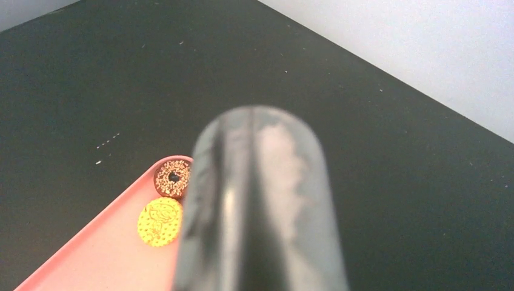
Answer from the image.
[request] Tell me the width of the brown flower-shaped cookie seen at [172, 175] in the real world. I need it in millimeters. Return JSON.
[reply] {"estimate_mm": 36}
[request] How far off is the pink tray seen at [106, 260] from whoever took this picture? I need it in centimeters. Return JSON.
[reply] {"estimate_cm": 24.2}
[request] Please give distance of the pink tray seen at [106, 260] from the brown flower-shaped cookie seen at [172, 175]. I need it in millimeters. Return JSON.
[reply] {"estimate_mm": 98}
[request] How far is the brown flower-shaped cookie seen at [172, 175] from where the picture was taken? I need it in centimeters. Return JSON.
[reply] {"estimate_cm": 27.9}
